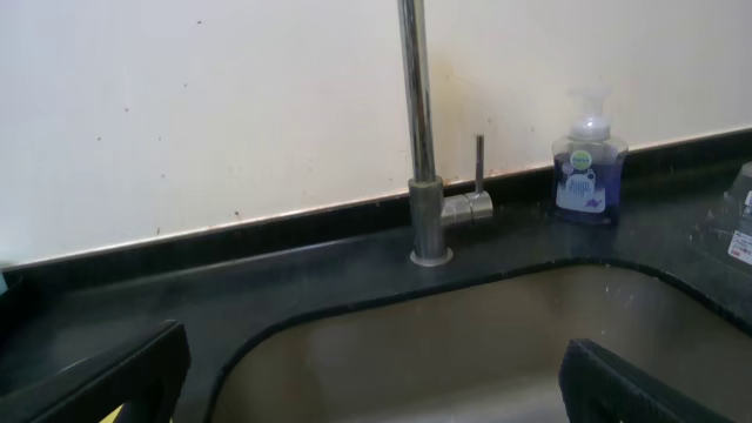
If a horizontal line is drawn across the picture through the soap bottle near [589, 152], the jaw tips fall below it.
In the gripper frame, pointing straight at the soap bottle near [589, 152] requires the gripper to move down.
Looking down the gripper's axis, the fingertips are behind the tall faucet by 30.2 centimetres.
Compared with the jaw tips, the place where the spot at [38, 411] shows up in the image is lower.
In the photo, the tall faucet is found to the right of the gripper.
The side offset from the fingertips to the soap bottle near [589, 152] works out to 24.7 centimetres right.
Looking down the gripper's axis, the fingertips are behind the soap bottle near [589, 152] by 36.9 centimetres.
